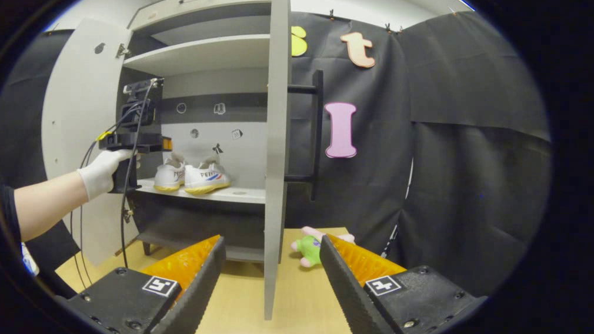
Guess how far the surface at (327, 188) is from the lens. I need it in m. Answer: About 0.993 m from the camera.
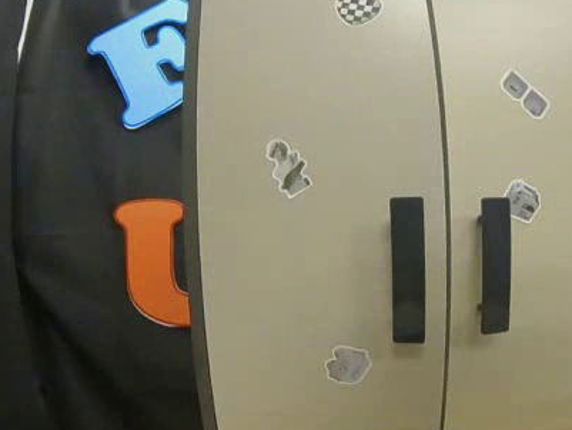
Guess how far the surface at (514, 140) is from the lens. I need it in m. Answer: About 0.384 m from the camera.
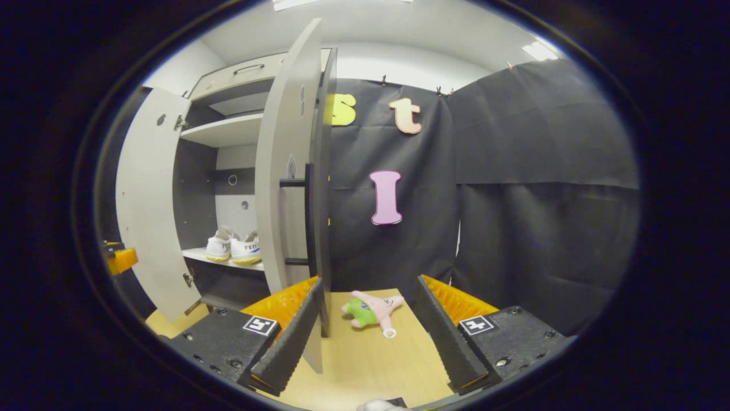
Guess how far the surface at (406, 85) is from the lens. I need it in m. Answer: About 0.899 m from the camera.
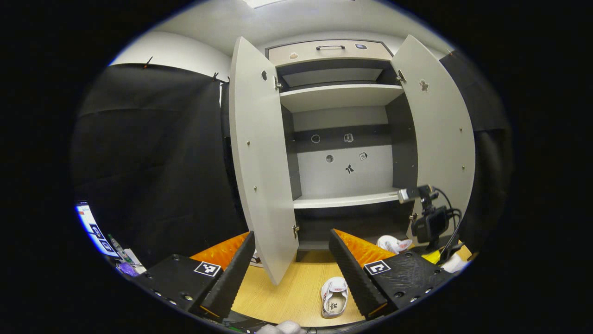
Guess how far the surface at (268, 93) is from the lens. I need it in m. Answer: About 0.366 m from the camera.
